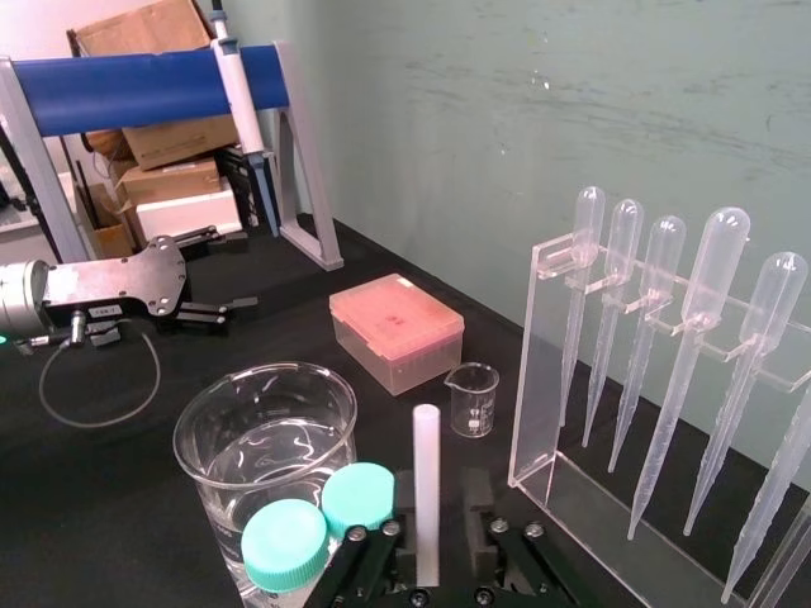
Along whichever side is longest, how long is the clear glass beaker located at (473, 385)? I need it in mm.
60
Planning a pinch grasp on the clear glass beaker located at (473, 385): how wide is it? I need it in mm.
33
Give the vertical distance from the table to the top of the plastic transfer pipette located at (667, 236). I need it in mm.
220
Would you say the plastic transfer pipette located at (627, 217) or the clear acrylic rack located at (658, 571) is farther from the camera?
clear acrylic rack
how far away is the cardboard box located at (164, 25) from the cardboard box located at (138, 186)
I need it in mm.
499
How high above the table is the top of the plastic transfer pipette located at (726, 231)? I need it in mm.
232
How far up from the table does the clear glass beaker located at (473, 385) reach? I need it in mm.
48
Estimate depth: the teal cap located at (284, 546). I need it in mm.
196
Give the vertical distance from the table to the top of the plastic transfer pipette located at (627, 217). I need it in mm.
219
